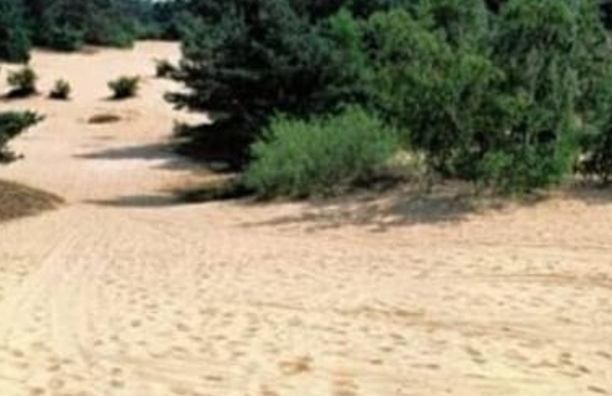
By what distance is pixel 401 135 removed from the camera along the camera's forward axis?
18.1 meters

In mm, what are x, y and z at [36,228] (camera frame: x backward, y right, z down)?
(-16653, -5171, 576)

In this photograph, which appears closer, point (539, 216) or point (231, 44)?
point (539, 216)

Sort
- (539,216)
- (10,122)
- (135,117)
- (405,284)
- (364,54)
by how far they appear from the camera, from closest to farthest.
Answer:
1. (405,284)
2. (539,216)
3. (10,122)
4. (364,54)
5. (135,117)

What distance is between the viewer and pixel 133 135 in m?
32.8

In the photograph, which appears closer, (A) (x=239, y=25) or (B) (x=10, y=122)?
(B) (x=10, y=122)

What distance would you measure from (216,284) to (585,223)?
270 inches

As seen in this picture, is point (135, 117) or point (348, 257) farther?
point (135, 117)

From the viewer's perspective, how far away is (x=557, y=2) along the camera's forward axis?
16662 millimetres

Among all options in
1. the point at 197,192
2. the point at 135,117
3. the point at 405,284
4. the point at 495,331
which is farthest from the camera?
the point at 135,117

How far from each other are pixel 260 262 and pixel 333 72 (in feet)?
41.3

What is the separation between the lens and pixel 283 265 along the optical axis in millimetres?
11842

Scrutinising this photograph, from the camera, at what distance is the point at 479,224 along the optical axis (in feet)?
48.4

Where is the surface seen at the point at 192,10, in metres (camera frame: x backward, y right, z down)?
(-37.55, -4.85, -7.99)

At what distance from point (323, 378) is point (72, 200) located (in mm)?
16159

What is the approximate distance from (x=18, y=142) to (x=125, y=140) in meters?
3.87

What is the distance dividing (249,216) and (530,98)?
568cm

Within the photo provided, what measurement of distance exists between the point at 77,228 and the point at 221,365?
10418mm

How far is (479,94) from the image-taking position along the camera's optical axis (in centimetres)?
1707

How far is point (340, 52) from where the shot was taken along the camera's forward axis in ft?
81.0

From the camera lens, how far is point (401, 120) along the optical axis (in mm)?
17966

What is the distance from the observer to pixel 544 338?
7908 mm

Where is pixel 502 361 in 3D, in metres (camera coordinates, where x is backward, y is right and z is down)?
(-7.05, 1.52, 1.27)
